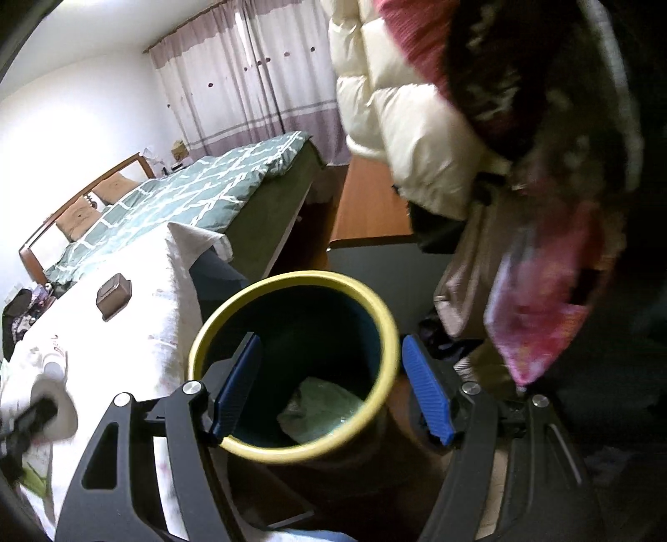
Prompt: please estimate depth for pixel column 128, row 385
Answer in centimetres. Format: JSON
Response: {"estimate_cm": 17.7}

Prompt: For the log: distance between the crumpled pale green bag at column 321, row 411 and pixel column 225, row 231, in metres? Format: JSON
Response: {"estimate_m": 0.756}

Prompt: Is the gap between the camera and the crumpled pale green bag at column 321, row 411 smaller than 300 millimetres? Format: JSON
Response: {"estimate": false}

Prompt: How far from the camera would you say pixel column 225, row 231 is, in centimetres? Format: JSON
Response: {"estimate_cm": 90.2}

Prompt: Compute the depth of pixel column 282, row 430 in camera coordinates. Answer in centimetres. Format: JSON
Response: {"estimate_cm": 36.2}

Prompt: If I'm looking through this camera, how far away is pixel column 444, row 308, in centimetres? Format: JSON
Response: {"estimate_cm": 29.1}

